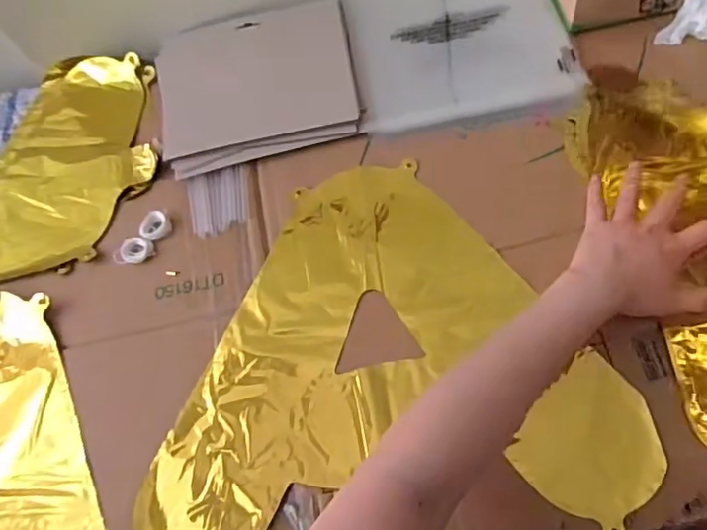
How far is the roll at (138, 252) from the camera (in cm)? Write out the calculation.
Edges: (118, 251), (154, 251)
Physical size ≈ 3.3 cm
Size in the image = 154 - 118 = 36 px
Focal length ≈ 570 px
Depth = focal length × physical size / size in the image = 570 × 3.3 / 36 = 52.2 cm
